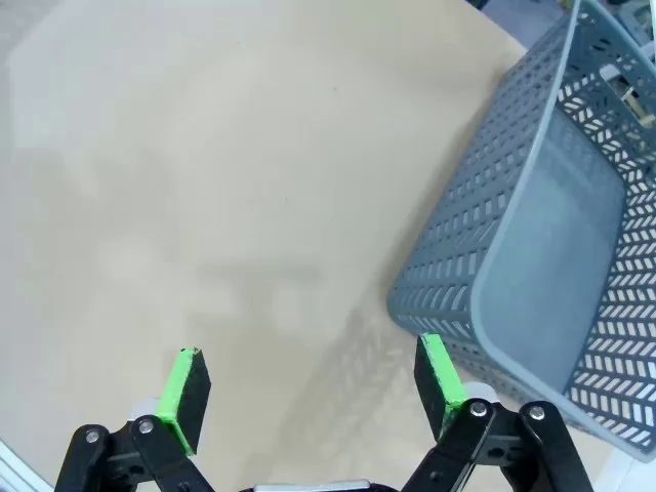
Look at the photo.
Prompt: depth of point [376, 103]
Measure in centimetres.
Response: Its depth is about 27.5 centimetres.

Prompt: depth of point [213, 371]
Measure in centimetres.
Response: Its depth is about 23.1 centimetres.

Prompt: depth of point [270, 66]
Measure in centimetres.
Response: Its depth is about 26.1 centimetres.

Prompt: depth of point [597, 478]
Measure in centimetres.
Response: Its depth is about 28.5 centimetres.

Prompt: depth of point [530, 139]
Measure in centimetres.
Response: Its depth is about 16.3 centimetres.

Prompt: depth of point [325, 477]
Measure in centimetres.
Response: Its depth is about 23.7 centimetres.

